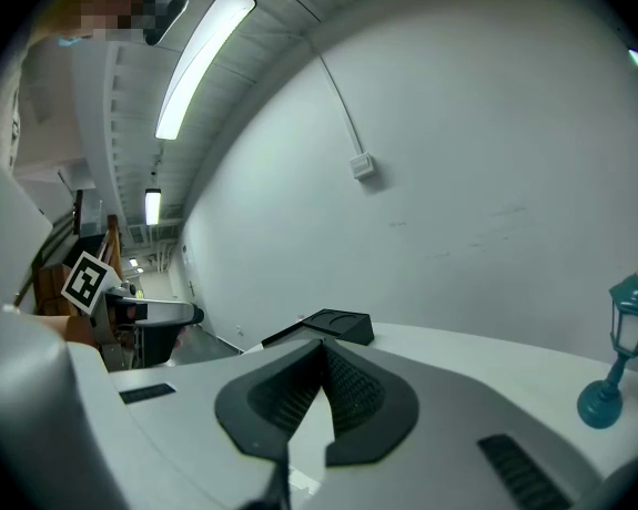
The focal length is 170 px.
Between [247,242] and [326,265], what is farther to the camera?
[247,242]

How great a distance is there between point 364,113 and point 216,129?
182.5 centimetres

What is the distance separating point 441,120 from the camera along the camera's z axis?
0.427m

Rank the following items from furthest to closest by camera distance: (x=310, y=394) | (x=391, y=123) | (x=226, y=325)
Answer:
(x=226, y=325), (x=391, y=123), (x=310, y=394)

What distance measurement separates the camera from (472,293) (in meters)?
0.464

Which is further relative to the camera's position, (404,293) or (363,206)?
(363,206)

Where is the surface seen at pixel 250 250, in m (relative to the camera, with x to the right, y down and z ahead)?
(-0.547, -0.040, 1.288)

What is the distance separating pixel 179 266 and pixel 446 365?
17.766ft

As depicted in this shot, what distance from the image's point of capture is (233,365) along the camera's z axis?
6.8 centimetres

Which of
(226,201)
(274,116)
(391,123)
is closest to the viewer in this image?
(391,123)

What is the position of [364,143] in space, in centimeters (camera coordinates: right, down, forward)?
(19.0, -48.0, 62.9)

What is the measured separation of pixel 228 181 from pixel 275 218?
82.7cm

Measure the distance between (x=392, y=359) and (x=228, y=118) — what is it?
221.0cm

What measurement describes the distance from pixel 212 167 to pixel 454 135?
2181 millimetres

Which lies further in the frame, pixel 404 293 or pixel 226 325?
pixel 226 325

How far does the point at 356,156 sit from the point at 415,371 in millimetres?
729

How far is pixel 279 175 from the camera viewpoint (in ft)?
3.173

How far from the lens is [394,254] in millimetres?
634

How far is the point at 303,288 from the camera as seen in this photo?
0.982m

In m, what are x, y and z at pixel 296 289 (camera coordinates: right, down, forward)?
(-0.138, 0.215, 1.017)

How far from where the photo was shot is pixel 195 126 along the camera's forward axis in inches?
53.12

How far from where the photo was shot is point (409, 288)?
0.612 metres

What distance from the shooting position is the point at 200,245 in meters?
2.195
